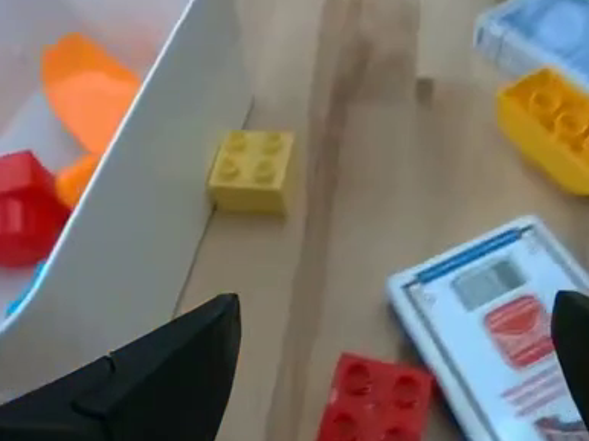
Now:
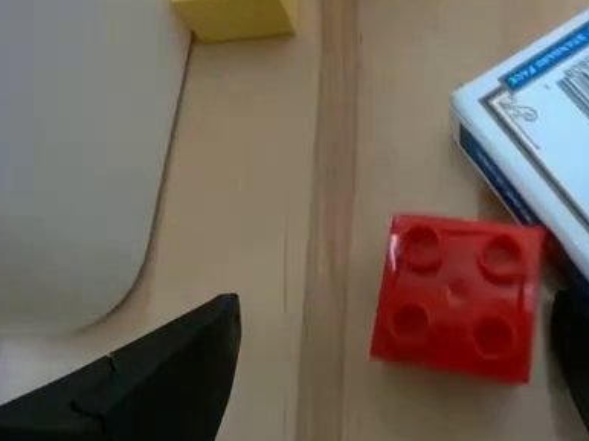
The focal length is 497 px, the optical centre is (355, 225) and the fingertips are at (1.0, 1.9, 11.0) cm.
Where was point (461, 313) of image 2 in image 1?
[377, 424]
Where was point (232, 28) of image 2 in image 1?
[245, 207]
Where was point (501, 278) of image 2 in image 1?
[404, 403]
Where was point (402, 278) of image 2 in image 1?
[341, 396]
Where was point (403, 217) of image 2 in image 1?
[347, 355]
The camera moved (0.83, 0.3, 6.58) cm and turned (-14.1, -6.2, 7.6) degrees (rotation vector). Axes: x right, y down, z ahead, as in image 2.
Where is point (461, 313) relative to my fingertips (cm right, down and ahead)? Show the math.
Match in image 1: (377, 424)
Lens distortion: small
Without the rotation = (377, 424) rotated by (14.1, 6.2, -7.6) degrees = (445, 286)
Disparity in y = 286 - 313 = -27 px
Pixels from centre = 286 - 225 = 61 px
Depth = (focal length * move down - pixels from centre * move ahead) / disparity = (497 * 0.3 - 61 * 6.58) / (-27) = (149.1 - 401.38) / (-27) = -252.28 / (-27) = 9.3 cm
Right of the camera = (x - centre x) * depth / focal length = (461 - 355) * 9.3 / 497 = 2.0 cm
Down from the camera = (y - centre y) * depth / focal length = (313 - 225) * 9.3 / 497 = 1.6 cm
Offset = (right, down, depth) - fingertips = (2.0, 1.6, 9.3) - (1.0, 1.9, 11.0) = (1.0, -0.3, -1.7) cm
If I closed now, would that point be between the fingertips? yes
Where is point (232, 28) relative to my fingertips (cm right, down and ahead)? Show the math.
Match in image 1: (245, 207)
Lens distortion: small
Without the rotation = (245, 207) rotated by (14.1, 6.2, -7.6) degrees = (288, 94)
Disparity in y = 94 - 28 = 66 px
Pixels from centre = 94 - 225 = -131 px
Depth = (focal length * move down - pixels from centre * move ahead) / disparity = (497 * 0.3 - (-131) * 6.58) / 66 = (149.1 - (-861.98)) / 66 = 1011.08 / 66 = 15.3 cm
Right of the camera = (x - centre x) * depth / focal length = (232 - 355) * 15.3 / 497 = -3.8 cm
Down from the camera = (y - centre y) * depth / focal length = (28 - 225) * 15.3 / 497 = -6.1 cm
Offset = (right, down, depth) - fingertips = (-3.8, -6.1, 15.3) - (1.0, 1.9, 11.0) = (-4.8, -8.0, 4.3) cm
If I closed now, would that point be between the fingertips? no
